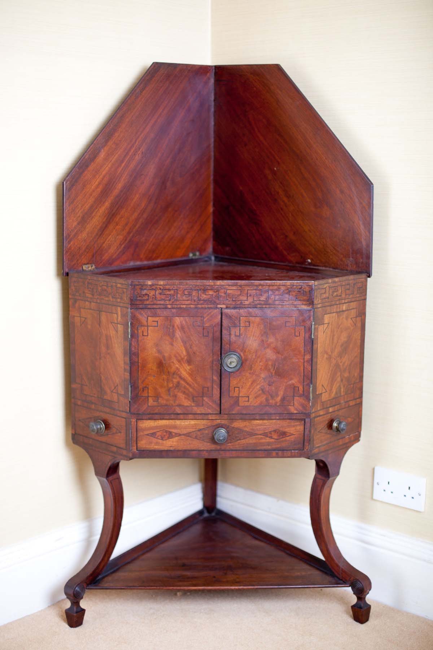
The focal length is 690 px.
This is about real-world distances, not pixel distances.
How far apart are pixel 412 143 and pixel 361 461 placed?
895mm

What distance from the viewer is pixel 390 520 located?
6.43ft

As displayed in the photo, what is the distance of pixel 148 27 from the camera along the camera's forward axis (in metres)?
1.95

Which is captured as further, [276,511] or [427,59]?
[276,511]

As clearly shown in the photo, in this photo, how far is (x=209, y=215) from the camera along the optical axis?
2141 millimetres

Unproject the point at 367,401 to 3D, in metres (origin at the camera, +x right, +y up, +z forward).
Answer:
(0.43, -0.22, 1.97)

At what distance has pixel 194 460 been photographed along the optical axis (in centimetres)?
236

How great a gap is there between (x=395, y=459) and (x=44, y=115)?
132 cm

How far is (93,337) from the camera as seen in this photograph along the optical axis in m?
1.73

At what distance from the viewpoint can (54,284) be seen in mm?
1852

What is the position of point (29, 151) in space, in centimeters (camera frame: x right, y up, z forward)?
(-47, 44, 174)

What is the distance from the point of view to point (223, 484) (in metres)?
2.37

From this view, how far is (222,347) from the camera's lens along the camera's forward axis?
1.65 m

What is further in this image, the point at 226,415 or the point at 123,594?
the point at 123,594

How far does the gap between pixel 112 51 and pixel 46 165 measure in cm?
38

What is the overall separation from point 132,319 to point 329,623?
971mm

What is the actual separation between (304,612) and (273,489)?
430 mm

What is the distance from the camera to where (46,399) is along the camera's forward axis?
187 centimetres

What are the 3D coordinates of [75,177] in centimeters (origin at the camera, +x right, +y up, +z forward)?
(-36, 38, 176)

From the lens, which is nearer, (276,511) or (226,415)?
(226,415)

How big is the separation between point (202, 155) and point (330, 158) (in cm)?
43
